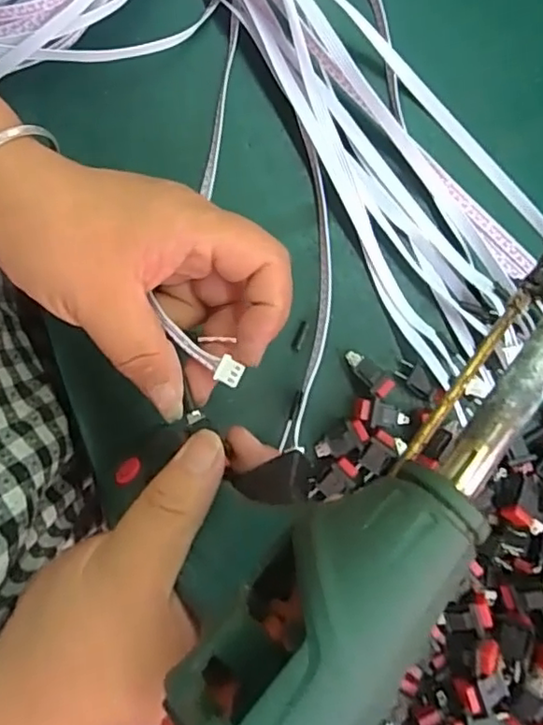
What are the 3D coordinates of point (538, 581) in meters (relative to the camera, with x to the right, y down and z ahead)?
(0.113, 0.086, 0.298)

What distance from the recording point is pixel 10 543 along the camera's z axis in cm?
24.6

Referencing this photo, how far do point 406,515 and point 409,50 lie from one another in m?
0.25

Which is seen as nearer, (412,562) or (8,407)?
(412,562)

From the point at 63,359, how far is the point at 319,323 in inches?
5.11

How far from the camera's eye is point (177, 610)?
0.685ft

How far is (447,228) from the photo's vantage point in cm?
30.7

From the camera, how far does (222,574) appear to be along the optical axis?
0.20 metres

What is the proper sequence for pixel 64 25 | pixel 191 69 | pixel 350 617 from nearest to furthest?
pixel 350 617 < pixel 64 25 < pixel 191 69

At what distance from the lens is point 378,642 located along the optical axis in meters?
0.17

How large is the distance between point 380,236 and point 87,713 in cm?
22.8

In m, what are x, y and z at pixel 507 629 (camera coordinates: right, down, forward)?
(0.099, 0.105, 0.301)

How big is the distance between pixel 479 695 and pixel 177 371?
0.19 m

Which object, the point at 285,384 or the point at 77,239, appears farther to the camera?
the point at 285,384

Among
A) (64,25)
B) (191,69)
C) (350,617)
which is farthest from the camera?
(191,69)

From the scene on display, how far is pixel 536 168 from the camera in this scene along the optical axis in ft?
1.03

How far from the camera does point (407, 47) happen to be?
0.30 m

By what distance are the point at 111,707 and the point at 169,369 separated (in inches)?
3.98

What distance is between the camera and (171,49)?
0.29 metres

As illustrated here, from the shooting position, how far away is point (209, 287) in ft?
0.77

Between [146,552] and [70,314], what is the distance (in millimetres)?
82

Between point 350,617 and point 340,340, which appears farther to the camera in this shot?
point 340,340

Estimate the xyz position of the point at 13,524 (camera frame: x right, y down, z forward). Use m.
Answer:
(-0.103, 0.058, 0.248)
